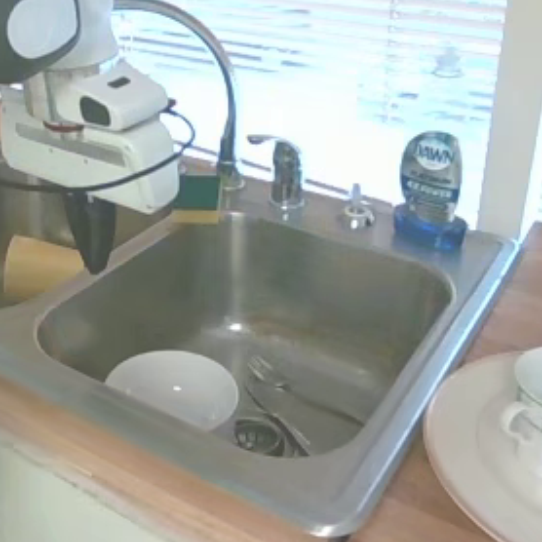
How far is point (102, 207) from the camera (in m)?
0.718
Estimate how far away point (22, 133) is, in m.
0.733
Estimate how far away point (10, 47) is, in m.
0.542
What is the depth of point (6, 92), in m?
0.744
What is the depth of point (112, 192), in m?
0.677
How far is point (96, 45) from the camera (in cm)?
63.6
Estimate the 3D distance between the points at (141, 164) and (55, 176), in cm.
12.4
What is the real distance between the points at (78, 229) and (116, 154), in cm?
11.8
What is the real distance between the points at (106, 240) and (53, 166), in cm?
8.9
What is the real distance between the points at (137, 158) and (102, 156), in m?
0.052
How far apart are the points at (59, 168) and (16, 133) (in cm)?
6.1
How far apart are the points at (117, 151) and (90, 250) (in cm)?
13.4
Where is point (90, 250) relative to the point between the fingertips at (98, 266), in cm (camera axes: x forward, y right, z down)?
-2.2, -0.5, -1.7
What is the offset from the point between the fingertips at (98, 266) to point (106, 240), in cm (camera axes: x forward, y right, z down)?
-2.3, 1.1, -2.7
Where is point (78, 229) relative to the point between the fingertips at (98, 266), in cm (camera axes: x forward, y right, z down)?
-2.4, -1.6, -3.8
